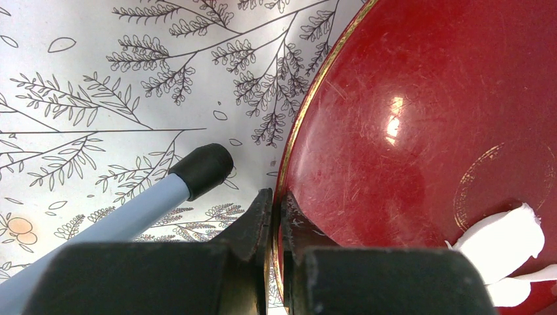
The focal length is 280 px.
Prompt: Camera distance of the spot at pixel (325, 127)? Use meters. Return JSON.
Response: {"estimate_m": 0.139}

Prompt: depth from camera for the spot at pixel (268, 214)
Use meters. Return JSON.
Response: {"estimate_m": 0.106}

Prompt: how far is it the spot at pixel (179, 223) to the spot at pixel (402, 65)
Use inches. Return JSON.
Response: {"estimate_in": 5.5}

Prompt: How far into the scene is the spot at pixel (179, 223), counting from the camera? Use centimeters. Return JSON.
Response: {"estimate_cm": 15.3}

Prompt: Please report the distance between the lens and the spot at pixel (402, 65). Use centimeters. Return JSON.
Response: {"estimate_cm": 13.4}

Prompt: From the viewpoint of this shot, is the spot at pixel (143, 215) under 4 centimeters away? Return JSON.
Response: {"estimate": false}

